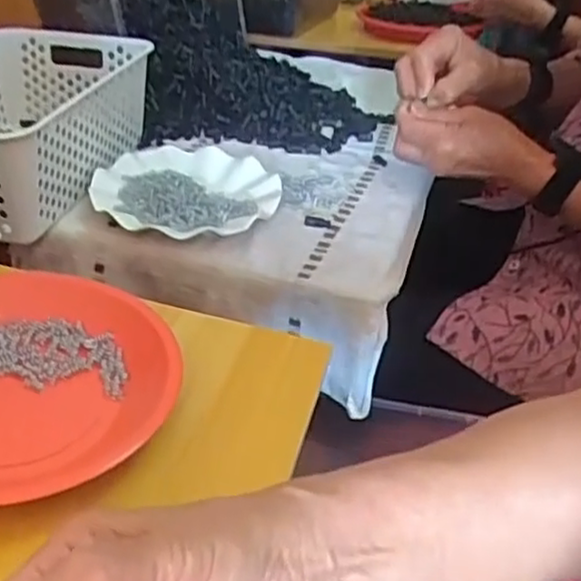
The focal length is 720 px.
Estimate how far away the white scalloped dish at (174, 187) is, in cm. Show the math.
Edges: (88, 192), (282, 192)
Physical size ≈ 19.7 cm
Size in pixels = 282 - 88 = 194 px
Distance from the camera = focal length · physical size / size in pixels = 720 · 19.7 / 194 = 73.1 cm
